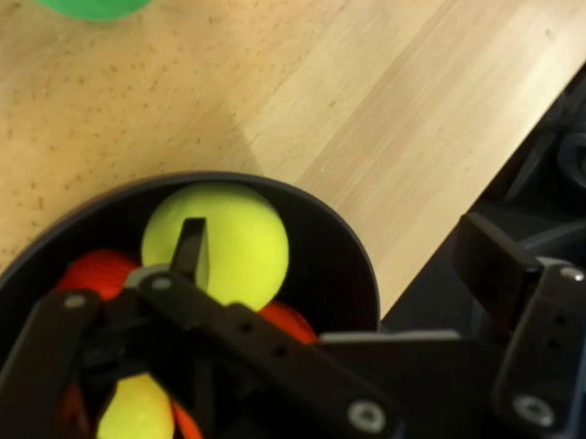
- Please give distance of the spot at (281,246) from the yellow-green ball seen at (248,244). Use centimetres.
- roughly 1.6cm
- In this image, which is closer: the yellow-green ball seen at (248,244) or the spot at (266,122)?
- the yellow-green ball seen at (248,244)
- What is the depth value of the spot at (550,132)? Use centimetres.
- roughly 150.2cm
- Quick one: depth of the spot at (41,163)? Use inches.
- roughly 7.1in
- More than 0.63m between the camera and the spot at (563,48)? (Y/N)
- N
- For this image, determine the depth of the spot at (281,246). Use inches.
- roughly 7.0in
